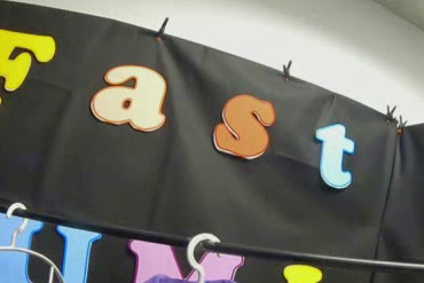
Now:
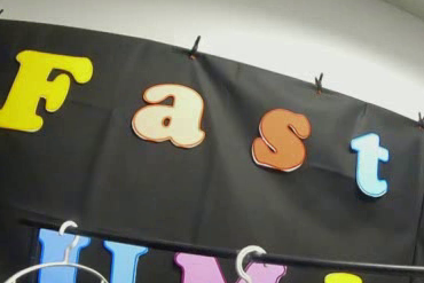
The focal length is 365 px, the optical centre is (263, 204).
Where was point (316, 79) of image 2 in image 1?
[284, 67]
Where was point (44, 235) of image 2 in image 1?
out of view
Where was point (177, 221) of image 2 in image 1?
[132, 207]
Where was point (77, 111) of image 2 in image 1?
[36, 91]
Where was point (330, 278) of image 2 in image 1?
[289, 271]
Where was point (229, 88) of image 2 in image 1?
[194, 72]
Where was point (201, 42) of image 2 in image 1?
[168, 24]
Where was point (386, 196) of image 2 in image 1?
[350, 188]
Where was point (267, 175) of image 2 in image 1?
[228, 162]
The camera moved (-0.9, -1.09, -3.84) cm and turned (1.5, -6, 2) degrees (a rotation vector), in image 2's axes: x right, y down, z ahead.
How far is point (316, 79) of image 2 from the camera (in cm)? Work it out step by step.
Match in image 1: (284, 67)
Lens distortion: too large to triangulate
Depth: about 137.4 cm
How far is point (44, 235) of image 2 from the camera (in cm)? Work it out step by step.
Match in image 1: out of view, so can't triangulate
Depth: about 92.2 cm
